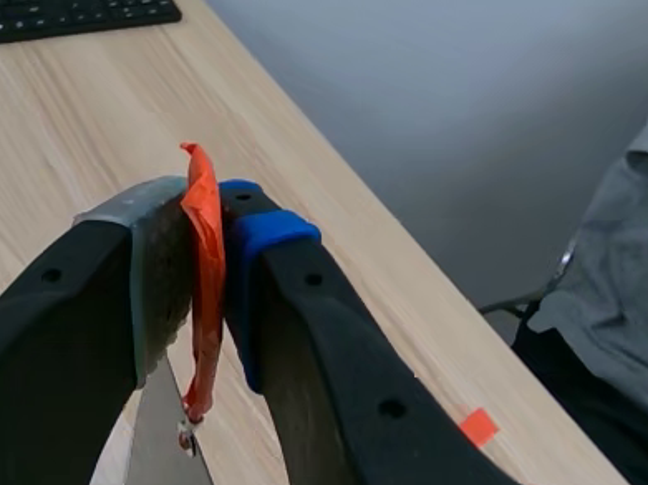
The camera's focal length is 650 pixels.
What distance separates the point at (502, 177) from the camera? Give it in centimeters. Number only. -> 98.5
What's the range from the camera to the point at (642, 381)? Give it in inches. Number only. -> 29.1
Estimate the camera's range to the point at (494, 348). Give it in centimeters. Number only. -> 54.5
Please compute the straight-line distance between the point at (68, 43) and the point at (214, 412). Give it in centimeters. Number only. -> 38.7
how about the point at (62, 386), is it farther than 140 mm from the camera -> Nope.
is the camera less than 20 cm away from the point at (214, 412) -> Nope.
